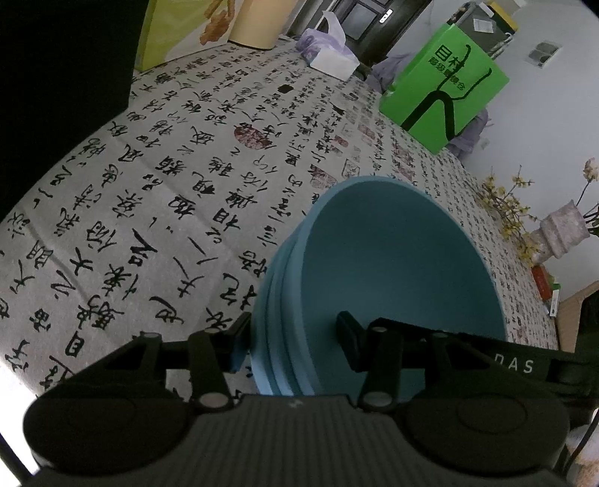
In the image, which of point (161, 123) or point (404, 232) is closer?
point (404, 232)

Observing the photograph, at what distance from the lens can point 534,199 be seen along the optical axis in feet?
3.595

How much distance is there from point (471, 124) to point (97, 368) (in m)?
1.433

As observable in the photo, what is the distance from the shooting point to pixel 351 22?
3.446 metres

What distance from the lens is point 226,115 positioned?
28.9 cm

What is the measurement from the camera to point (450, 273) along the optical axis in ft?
0.559

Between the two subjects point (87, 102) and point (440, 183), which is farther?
point (440, 183)

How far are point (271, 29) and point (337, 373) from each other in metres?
0.565

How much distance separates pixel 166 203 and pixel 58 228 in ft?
0.297

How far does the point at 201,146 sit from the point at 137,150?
6.4 cm

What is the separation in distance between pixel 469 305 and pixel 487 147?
84.84 inches

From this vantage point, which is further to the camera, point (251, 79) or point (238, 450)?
point (251, 79)

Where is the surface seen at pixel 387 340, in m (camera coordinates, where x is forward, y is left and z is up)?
(0.094, -0.033, -0.033)

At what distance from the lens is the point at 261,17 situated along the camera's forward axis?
376mm

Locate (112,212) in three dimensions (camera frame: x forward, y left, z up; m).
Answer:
(0.174, 0.137, 0.028)

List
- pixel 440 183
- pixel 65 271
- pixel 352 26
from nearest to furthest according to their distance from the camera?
1. pixel 65 271
2. pixel 440 183
3. pixel 352 26

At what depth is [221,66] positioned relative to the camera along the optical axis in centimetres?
34.5

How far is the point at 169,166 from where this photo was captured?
218mm

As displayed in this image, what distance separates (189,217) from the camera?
0.205 m

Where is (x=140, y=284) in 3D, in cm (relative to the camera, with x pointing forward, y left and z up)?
(16.3, 10.3, -2.3)

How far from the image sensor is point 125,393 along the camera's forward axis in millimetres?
55

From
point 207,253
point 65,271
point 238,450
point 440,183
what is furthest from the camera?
point 440,183

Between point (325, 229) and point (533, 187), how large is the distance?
167.4 centimetres
